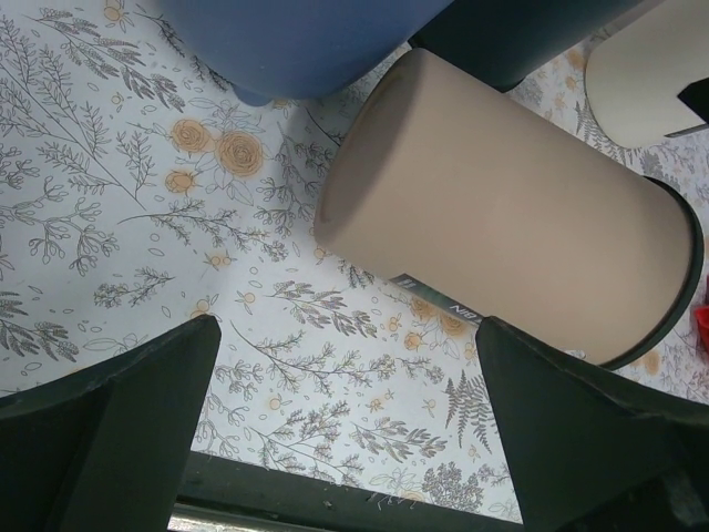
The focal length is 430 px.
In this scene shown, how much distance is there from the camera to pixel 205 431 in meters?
0.327

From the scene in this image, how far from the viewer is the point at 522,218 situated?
0.846ft

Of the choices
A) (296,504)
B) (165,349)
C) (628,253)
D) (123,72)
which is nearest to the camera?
(165,349)

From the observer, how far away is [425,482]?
0.414m

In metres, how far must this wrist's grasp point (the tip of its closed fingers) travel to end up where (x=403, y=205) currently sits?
0.125

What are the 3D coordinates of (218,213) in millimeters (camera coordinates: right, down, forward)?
(-112, -48, 347)

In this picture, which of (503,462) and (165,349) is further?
(503,462)

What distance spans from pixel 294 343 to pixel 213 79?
23.0cm

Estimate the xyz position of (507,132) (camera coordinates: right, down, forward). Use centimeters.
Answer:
(9.1, -8.5, 25.9)

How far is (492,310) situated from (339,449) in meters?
0.186

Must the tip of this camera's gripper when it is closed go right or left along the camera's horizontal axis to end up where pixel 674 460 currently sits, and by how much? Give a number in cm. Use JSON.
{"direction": "right", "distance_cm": 4.8}

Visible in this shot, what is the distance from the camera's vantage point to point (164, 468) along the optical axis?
10.9 cm

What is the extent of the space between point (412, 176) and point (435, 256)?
0.054 metres

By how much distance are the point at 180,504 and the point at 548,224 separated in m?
0.328

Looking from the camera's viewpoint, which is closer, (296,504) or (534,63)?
(296,504)

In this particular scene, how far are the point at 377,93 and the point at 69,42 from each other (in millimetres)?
227

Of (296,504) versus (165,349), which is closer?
(165,349)

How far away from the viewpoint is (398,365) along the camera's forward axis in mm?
411

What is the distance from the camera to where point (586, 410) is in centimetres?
8.2

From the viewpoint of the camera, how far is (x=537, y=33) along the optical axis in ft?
1.301

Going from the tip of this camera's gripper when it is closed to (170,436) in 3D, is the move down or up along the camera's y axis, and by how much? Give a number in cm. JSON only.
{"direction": "down", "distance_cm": 2.4}

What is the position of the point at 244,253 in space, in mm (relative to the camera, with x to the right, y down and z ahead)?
(-93, -16, 354)

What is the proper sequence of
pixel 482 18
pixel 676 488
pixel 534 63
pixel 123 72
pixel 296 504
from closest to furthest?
1. pixel 676 488
2. pixel 123 72
3. pixel 296 504
4. pixel 482 18
5. pixel 534 63

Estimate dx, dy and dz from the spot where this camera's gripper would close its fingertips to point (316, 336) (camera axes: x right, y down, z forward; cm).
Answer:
(-3.2, 3.7, 22.7)

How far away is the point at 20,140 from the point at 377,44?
251 mm

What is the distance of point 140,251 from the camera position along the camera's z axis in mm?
318

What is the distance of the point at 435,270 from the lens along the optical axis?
28.1cm
